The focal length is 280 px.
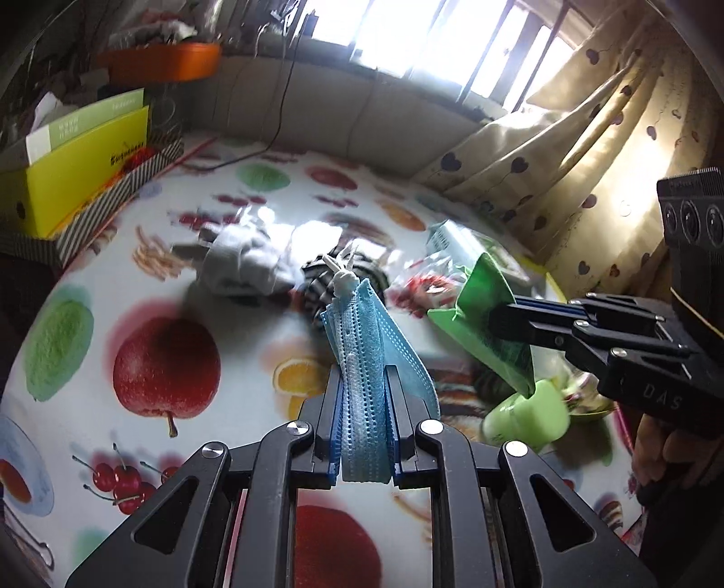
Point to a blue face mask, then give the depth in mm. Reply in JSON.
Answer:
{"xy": [366, 343], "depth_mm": 110}

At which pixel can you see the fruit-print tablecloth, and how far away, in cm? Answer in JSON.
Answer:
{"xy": [135, 281], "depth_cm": 17.9}

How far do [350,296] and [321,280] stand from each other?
3.74 inches

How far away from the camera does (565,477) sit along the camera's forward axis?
0.594ft

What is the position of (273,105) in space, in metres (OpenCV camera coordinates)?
(-0.190, -0.435, 0.472)

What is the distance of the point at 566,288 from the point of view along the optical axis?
78.2cm

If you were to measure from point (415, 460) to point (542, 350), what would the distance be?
0.197m

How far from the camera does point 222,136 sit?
0.458m

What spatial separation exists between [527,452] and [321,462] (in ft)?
0.198

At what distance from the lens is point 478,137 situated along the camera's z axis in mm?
521

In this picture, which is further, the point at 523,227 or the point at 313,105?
the point at 523,227

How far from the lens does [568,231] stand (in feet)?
2.355

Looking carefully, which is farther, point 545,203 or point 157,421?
point 545,203

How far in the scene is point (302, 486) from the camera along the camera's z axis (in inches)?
2.61

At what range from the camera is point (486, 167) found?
538mm

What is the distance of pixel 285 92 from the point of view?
45.6 cm

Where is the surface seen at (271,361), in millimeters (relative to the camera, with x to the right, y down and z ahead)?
(-62, 41, 186)

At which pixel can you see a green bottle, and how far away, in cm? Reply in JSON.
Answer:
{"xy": [530, 417], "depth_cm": 15.3}

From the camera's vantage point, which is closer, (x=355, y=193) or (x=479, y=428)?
(x=479, y=428)

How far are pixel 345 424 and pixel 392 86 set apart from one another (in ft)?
2.133
